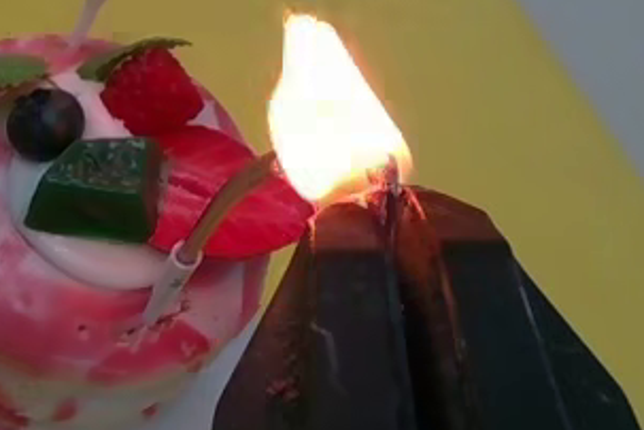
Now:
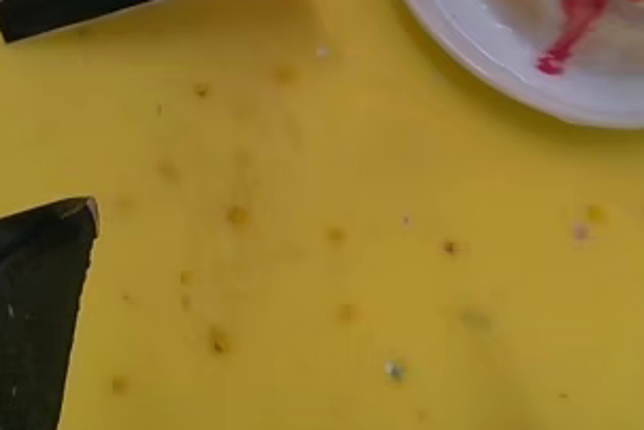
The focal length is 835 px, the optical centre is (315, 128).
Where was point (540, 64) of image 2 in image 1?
out of view
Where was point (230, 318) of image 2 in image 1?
out of view
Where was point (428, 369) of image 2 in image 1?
out of view
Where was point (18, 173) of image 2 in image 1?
out of view
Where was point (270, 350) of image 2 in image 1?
out of view
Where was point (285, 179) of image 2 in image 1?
out of view
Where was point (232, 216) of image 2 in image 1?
out of view
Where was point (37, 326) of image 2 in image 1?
on the gripper
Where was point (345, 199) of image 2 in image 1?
out of view
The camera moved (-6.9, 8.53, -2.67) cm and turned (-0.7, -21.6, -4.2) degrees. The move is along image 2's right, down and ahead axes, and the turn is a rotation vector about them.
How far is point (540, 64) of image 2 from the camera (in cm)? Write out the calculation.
In image 1: out of view, so can't triangulate
Depth ≈ 22.3 cm
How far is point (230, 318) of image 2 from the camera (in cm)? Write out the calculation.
In image 1: out of view, so can't triangulate
Depth ≈ 18.6 cm
